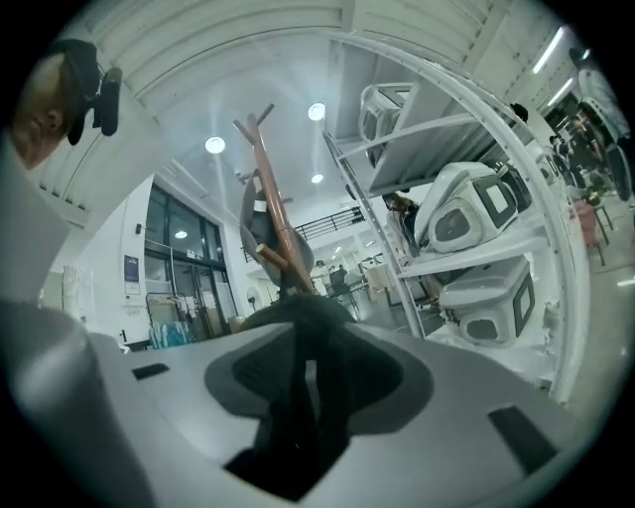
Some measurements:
Compute the depth of the spot at pixel (229, 326) in camera coordinates. Report lengths in m. Answer in JSON. -> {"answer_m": 4.10}
How far into the scene is the spot at pixel (220, 161), counting from the camera, in m? Answer in JSON. -> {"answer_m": 3.49}
Of the spot at pixel (432, 230) and the spot at pixel (204, 259), which one is farther from the camera? Answer in JSON. -> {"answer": "spot at pixel (204, 259)"}
Is it more than 0.3 m from the camera to the spot at pixel (400, 258)? Answer in JSON. -> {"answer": true}
What is the distance between the camera and the spot at pixel (180, 299), in m? Answer in JSON. -> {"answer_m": 2.72}
Could you estimate how far the spot at pixel (360, 280) is from the camera, in m? Answer in JSON. -> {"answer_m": 3.51}
Please compute the straight-line distance between the spot at pixel (204, 259) and the spot at pixel (229, 326). Report lengths in m. Answer in JSON. -> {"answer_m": 2.33}
Judging from the image, how far is the spot at pixel (360, 280) from the spot at pixel (400, 258), in m? Answer in JSON. -> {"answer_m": 3.04}
